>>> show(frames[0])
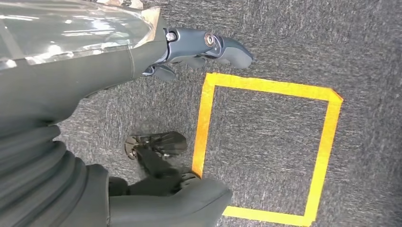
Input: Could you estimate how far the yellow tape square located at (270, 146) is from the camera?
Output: 707 mm
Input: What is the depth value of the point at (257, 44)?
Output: 661 mm
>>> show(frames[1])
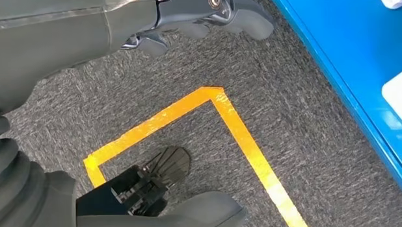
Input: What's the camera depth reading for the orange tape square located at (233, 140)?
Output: 760 mm
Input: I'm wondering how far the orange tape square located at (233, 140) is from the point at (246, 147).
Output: 39 mm
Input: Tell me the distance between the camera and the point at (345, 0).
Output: 465 mm
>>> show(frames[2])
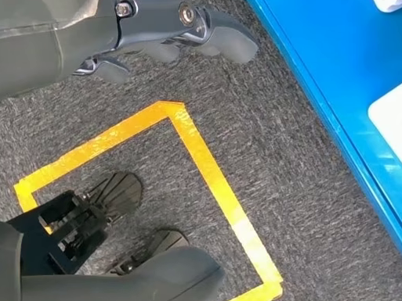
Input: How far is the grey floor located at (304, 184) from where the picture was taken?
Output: 759 mm
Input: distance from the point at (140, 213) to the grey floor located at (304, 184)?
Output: 371 mm
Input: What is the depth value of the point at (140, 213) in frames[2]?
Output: 776 mm
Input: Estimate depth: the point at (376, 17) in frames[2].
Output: 480 mm
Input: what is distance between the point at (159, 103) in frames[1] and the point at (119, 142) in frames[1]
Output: 162 mm
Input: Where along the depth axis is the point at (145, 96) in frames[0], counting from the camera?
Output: 706 mm
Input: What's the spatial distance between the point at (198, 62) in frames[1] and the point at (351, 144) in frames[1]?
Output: 457 mm
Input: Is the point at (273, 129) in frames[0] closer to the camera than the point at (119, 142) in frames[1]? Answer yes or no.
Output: Yes
